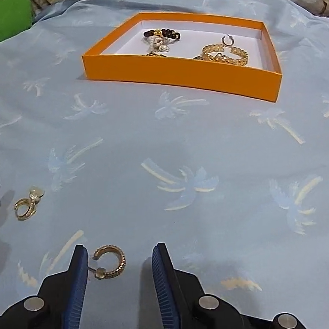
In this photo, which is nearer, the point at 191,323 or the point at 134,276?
the point at 191,323

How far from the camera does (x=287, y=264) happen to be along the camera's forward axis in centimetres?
12.6

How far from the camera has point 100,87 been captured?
0.870ft

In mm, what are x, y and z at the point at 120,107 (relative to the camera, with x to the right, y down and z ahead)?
(-39, -51, 234)

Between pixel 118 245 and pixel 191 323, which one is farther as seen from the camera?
pixel 118 245

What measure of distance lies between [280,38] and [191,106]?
0.27 meters

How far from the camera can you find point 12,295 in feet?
0.36

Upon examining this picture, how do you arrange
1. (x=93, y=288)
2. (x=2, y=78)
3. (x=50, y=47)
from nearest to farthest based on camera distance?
(x=93, y=288) < (x=2, y=78) < (x=50, y=47)

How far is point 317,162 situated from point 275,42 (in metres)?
0.27

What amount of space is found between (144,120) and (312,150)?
142 millimetres

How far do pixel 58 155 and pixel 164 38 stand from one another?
0.25m

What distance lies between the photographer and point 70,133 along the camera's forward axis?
8.21 inches

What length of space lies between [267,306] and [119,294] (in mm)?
74

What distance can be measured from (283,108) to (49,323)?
9.80 inches

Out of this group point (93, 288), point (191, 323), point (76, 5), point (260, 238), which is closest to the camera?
point (191, 323)

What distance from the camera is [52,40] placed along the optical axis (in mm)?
396

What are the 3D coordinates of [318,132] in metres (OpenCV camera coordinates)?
(0.140, -0.031, 0.210)

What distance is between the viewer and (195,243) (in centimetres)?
13.7

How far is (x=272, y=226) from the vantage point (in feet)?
0.47

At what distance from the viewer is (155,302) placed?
0.11 meters

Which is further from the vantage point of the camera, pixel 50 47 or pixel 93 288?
pixel 50 47

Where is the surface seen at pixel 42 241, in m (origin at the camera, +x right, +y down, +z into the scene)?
(-0.070, 0.044, 0.136)

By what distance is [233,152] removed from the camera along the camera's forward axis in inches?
7.47
